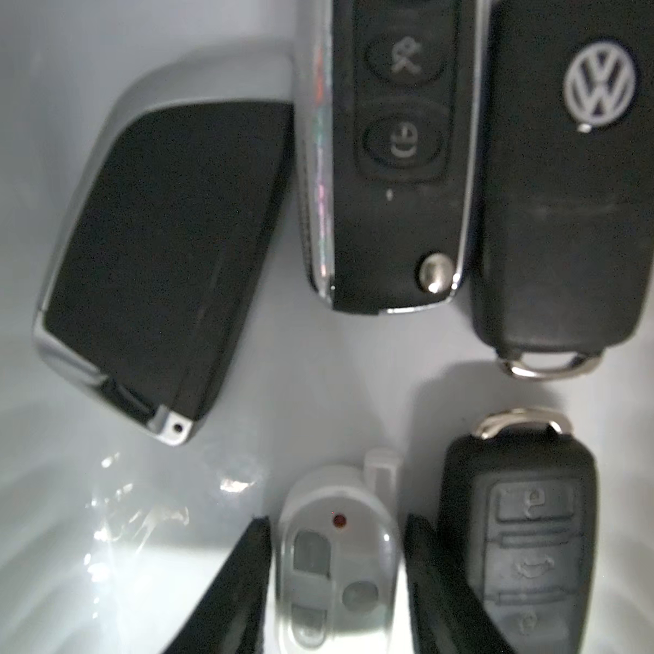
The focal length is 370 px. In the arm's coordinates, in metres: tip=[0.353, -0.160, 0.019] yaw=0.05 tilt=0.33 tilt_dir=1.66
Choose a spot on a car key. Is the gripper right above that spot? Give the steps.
Car key: at (340, 571)
Where the gripper would land: (344, 535)
Gap right in the picture ≈ -0.001 m
Gap up in the picture ≈ 0.003 m
Picture right, in the arm's axes = (cos(yaw), sin(yaw)) = (cos(0.05), sin(0.05)) = (0.999, 0.050)
Picture up, in the arm's axes = (-sin(yaw), cos(yaw)) = (-0.050, 0.999)
Move = gap right × picture right + gap up × picture up = -0.001 × (0.999, 0.050) + 0.003 × (-0.050, 0.999) = (-0.001, 0.003) m
Target = tip + move = (0.353, -0.160) + (-0.001, 0.003) = (0.352, -0.157) m
Distance to move = √((-0.001)² + 0.003²) = 0.003 m
Lined up (within 0.02 m)? 0.003 < 0.02, so yes
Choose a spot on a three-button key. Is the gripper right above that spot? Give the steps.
Three-button key: at (517, 544)
Where the gripper would land: (344, 535)
Gap right in the picture ≈ 0.037 m
Gap up in the picture ≈ 0.008 m, after correcting for the viewing angle (in raw pixels, the point is below the landing spot)
Picture right, in the arm's axes = (cos(yaw), sin(yaw)) = (cos(0.05), sin(0.05)) = (0.999, 0.050)
Picture up, in the arm's axes = (-sin(yaw), cos(yaw)) = (-0.050, 0.999)
Move = gap right × picture right + gap up × picture up = 0.037 × (0.999, 0.050) + 0.008 × (-0.050, 0.999) = (0.037, 0.010) m
Target = tip + move = (0.353, -0.160) + (0.037, 0.010) = (0.390, -0.150) m
Distance to move = √(0.037² + 0.010²) = 0.038 m
Lined up (within 0.02 m)? 0.038 ≥ 0.02, so no
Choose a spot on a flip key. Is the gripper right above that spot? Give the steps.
Flip key: at (387, 153)
Where the gripper would land: (344, 535)
Gap right in the picture ≈ 0.008 m
Gap up in the picture ≈ 0.083 m
Picture right, in the arm's axes = (cos(yaw), sin(yaw)) = (cos(0.05), sin(0.05)) = (0.999, 0.050)
Picture up, in the arm's axes = (-sin(yaw), cos(yaw)) = (-0.050, 0.999)
Move = gap right × picture right + gap up × picture up = 0.008 × (0.999, 0.050) + 0.083 × (-0.050, 0.999) = (0.004, 0.083) m
Target = tip + move = (0.353, -0.160) + (0.004, 0.083) = (0.357, -0.077) m
Distance to move = √(0.004² + 0.083²) = 0.083 m
Lined up (within 0.02 m)? 0.083 ≥ 0.02, so no
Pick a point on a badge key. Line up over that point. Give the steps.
Badge key: at (574, 187)
Where the gripper would land: (344, 535)
Gap right in the picture ≈ 0.042 m
Gap up in the picture ≈ 0.077 m
Picture right, in the arm's axes = (cos(yaw), sin(yaw)) = (cos(0.05), sin(0.05)) = (0.999, 0.050)
Picture up, in the arm's axes = (-sin(yaw), cos(yaw)) = (-0.050, 0.999)
Move = gap right × picture right + gap up × picture up = 0.042 × (0.999, 0.050) + 0.077 × (-0.050, 0.999) = (0.038, 0.079) m
Target = tip + move = (0.353, -0.160) + (0.038, 0.079) = (0.391, -0.081) m
Distance to move = √(0.038² + 0.079²) = 0.088 m
Lined up already (within 0.02 m)? 0.088 ≥ 0.02, so no
